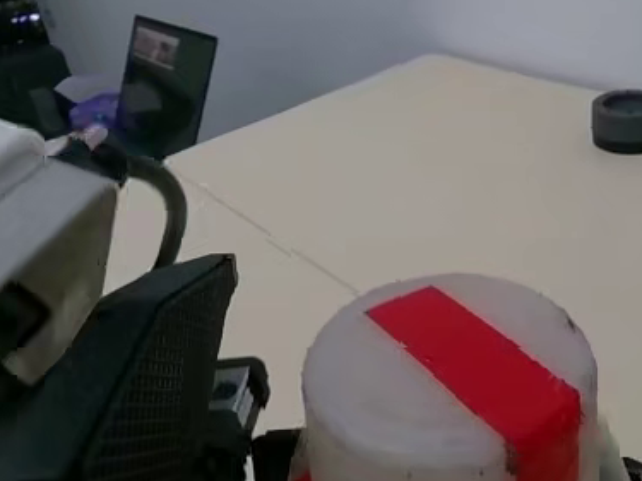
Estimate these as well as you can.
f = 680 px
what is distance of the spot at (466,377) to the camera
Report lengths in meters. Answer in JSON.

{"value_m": 0.079}

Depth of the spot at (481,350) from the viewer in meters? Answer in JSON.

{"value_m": 0.083}

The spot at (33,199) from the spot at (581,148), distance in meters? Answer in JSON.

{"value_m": 0.561}

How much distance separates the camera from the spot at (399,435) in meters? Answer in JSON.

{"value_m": 0.075}

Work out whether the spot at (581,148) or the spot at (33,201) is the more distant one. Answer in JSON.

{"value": "spot at (581,148)"}

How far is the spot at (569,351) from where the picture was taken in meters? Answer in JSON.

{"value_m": 0.083}

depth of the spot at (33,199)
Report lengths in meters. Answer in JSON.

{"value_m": 0.095}

